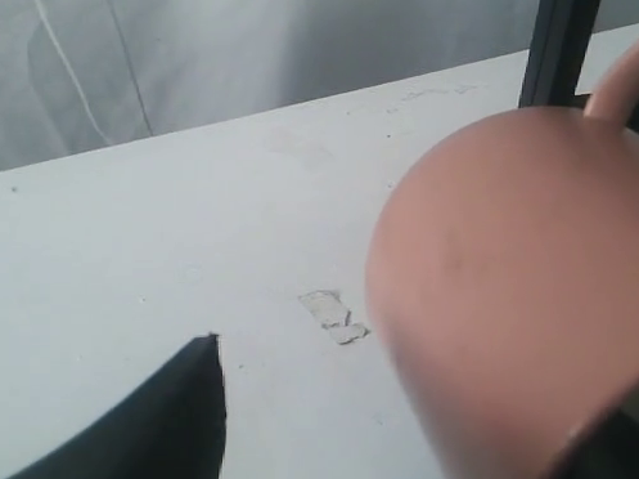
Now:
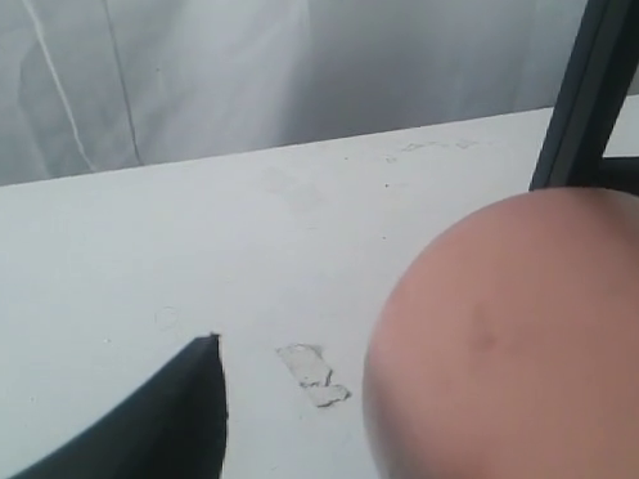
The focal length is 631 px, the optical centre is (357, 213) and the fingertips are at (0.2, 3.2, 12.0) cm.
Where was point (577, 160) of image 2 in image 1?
[554, 87]
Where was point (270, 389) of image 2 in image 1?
[295, 333]
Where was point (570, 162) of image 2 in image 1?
[548, 90]
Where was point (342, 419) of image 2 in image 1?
[362, 353]
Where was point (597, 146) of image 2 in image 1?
[570, 75]
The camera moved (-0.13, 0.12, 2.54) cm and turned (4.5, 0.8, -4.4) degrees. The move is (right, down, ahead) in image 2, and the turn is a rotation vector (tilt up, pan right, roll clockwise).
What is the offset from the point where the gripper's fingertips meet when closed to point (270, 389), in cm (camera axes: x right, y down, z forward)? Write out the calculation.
Match in image 1: (295, 333)
Lens distortion: small
With the camera's turn undone = (295, 333) rotated by (-4.5, -0.8, 4.4) degrees = (274, 380)
Disparity in y = 380 - 389 = -9 px, too small to triangulate
Depth by eye ≈ 36.7 cm
Right of the camera = (x - centre x) · depth / focal length = (270 - 357) · 36.7 / 631 = -5.1 cm
Down from the camera = (y - centre y) · depth / focal length = (389 - 213) · 36.7 / 631 = 10.2 cm
Offset = (right, down, depth) - fingertips = (-5.1, 10.2, 36.7) - (0.2, 3.2, 12.0) = (-5.3, 7.0, 24.7) cm
Between the fingers? no
